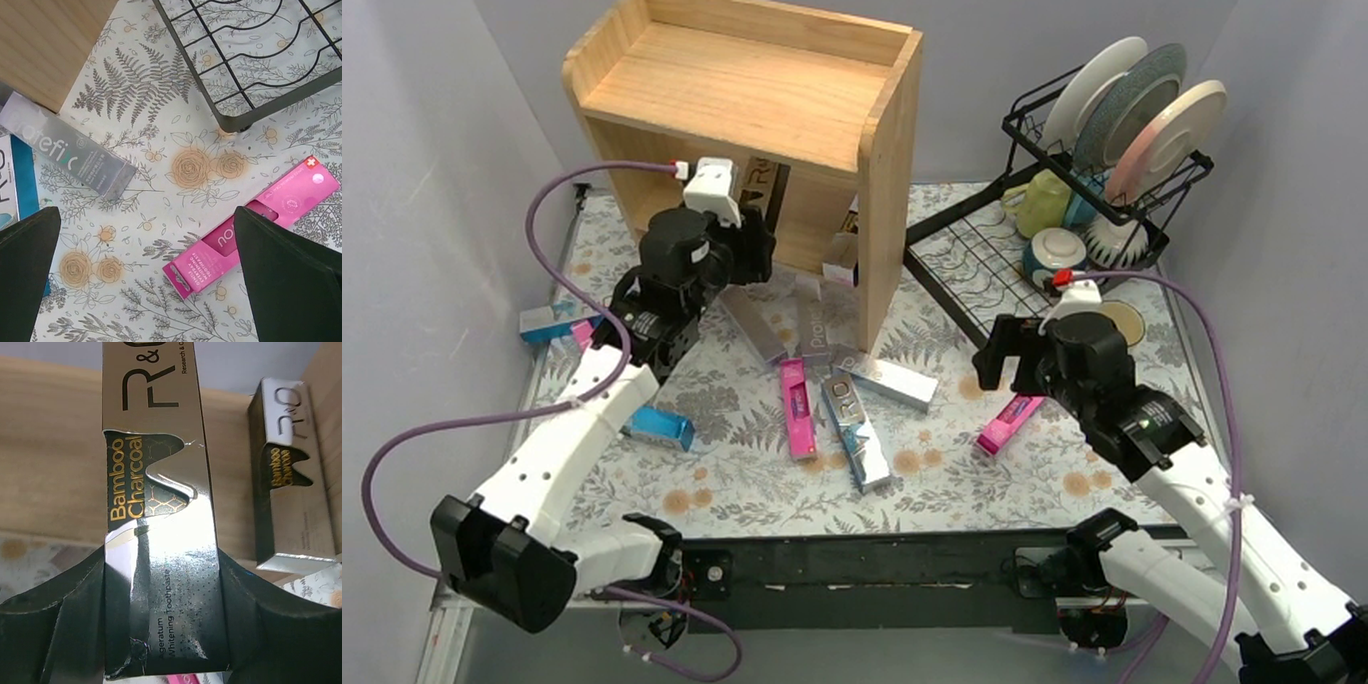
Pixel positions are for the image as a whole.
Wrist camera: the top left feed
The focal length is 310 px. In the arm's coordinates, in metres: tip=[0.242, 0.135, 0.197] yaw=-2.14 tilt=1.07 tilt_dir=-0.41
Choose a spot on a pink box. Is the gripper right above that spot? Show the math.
Pink box: at (297, 192)
Where the gripper would land: (196, 222)
Gap right in the picture ≈ 0.094 m
Gap up in the picture ≈ 0.024 m
Picture right, in the arm's axes = (cos(yaw), sin(yaw)) = (cos(-2.14), sin(-2.14)) = (-0.539, -0.842)
Picture up, in the arm's axes = (-sin(yaw), cos(yaw)) = (0.842, -0.539)
Move = gap right × picture right + gap up × picture up = 0.094 × (-0.539, -0.842) + 0.024 × (0.842, -0.539) = (-0.030, -0.092) m
New position = tip + move = (0.242, 0.135) + (-0.030, -0.092) = (0.212, 0.043) m
Length of the move = √((-0.030)² + (-0.092)²) = 0.097 m
Lined up (within 0.02 m)? 0.097 ≥ 0.02, so no
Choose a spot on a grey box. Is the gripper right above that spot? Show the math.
Grey box: at (69, 151)
Where the gripper would land: (196, 222)
Gap right in the picture ≈ -0.127 m
Gap up in the picture ≈ 0.073 m
Picture right, in the arm's axes = (cos(yaw), sin(yaw)) = (cos(-2.14), sin(-2.14)) = (-0.539, -0.842)
Picture up, in the arm's axes = (-sin(yaw), cos(yaw)) = (0.842, -0.539)
Move = gap right × picture right + gap up × picture up = -0.127 × (-0.539, -0.842) + 0.073 × (0.842, -0.539) = (0.130, 0.068) m
New position = tip + move = (0.242, 0.135) + (0.130, 0.068) = (0.372, 0.203) m
Length of the move = √(0.130² + 0.068²) = 0.147 m
Lined up (within 0.02 m)? 0.147 ≥ 0.02, so no
